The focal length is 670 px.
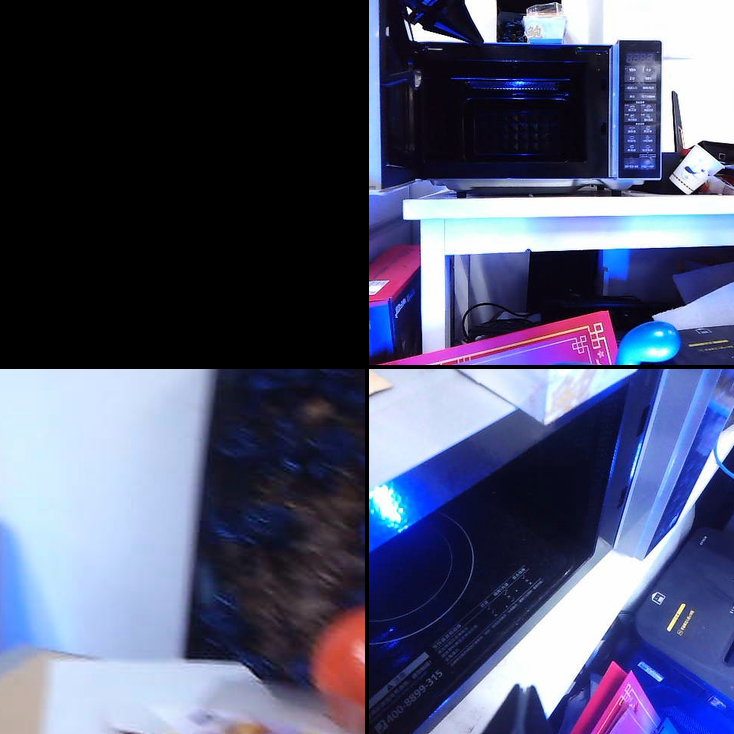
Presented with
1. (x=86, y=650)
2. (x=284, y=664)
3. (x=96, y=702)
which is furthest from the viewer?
(x=86, y=650)

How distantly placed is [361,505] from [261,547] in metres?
0.102

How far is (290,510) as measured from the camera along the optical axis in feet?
2.227

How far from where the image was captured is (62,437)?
2.696ft

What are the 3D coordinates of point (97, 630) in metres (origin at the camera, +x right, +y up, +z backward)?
(-0.107, -0.100, -0.845)

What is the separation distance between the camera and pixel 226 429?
0.685 m

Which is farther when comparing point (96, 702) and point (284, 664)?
point (284, 664)

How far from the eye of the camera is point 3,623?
2.871 ft

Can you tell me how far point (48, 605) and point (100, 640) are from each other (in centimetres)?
8.4

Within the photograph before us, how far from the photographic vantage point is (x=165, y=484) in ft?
2.627

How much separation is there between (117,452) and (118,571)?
0.483ft

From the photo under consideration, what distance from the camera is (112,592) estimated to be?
0.834 meters

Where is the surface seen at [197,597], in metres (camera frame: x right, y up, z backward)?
(0.015, -0.045, -0.662)

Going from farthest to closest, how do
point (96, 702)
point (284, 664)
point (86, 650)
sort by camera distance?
1. point (86, 650)
2. point (284, 664)
3. point (96, 702)

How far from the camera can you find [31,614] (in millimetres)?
864

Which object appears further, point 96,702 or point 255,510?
point 255,510

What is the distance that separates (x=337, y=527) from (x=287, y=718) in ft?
0.943

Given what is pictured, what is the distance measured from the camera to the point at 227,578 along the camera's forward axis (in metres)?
0.672

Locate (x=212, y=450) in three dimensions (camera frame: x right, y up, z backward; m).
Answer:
(0.030, 0.100, -0.673)

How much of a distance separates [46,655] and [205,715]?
0.925 feet

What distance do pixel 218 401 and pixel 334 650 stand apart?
0.344 metres

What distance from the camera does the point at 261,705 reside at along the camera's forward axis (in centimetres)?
44.9
